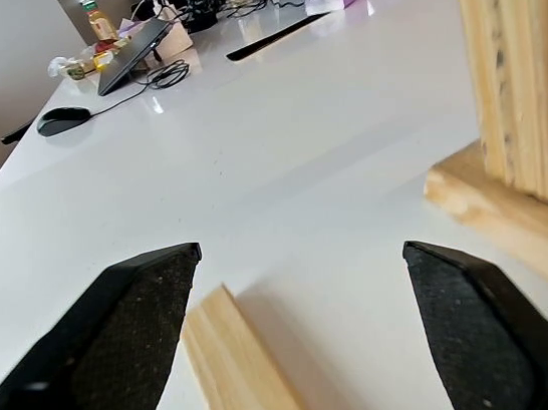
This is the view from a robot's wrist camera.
* **closer one (the spot at pixel 454,269, the spot at pixel 528,268):** The spot at pixel 454,269.
* **distance camera to the spot at pixel 472,294:** 6.0 centimetres.
* **the spot at pixel 32,360 z-depth:** 5.0 centimetres.
* **range to the spot at pixel 329,316:** 17.0 centimetres.
* **distance from camera to the spot at pixel 130,402:** 6.0 centimetres.
* **distance camera to the spot at pixel 374,395:** 13.1 centimetres.
